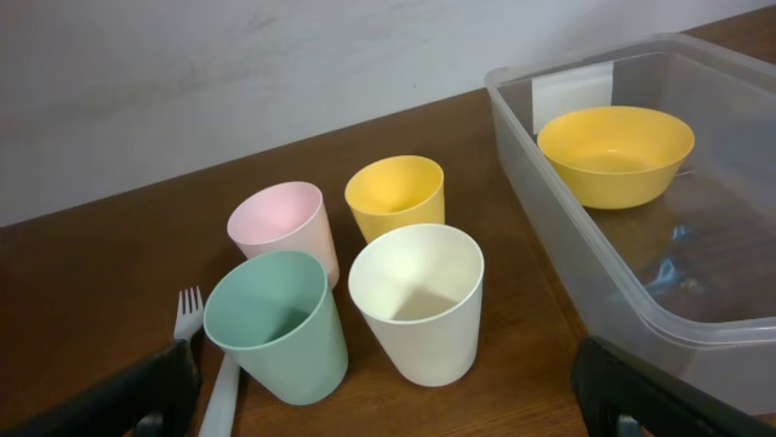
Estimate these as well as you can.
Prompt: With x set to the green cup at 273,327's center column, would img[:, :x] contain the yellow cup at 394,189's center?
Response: no

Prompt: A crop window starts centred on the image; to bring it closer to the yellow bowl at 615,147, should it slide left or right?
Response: right

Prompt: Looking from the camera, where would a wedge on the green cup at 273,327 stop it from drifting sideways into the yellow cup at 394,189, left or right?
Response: right

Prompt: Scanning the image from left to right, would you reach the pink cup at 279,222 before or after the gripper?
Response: before

